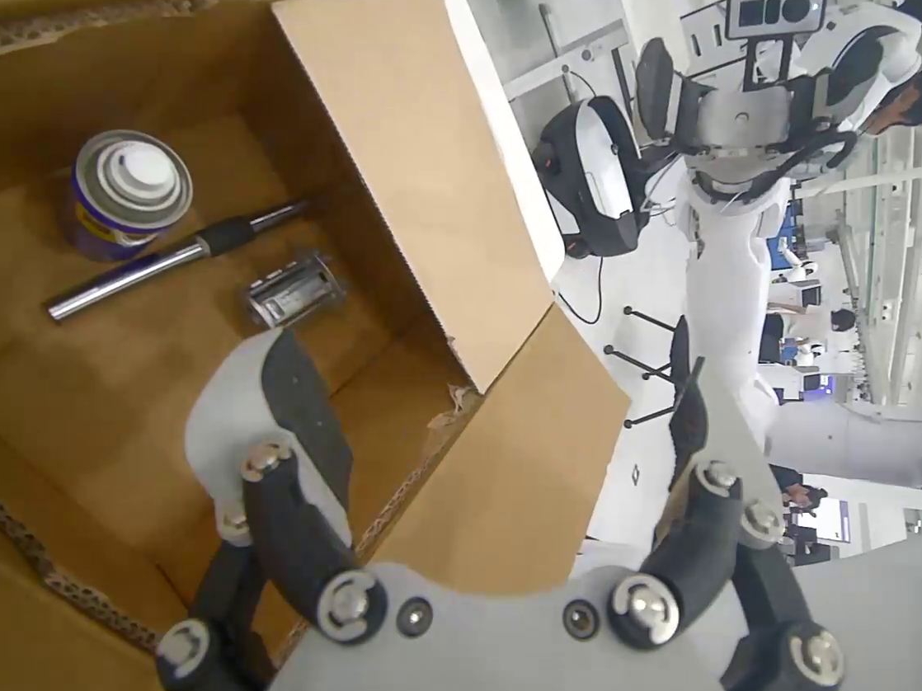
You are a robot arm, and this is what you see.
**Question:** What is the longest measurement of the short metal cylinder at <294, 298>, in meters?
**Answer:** Roughly 0.060 meters.

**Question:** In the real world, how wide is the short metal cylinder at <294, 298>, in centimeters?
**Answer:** That'd be about 3.6 centimeters.

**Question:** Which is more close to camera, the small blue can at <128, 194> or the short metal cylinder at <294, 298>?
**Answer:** The small blue can is closer.

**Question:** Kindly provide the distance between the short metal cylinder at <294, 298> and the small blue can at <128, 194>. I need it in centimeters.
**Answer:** Around 11.2 centimeters.

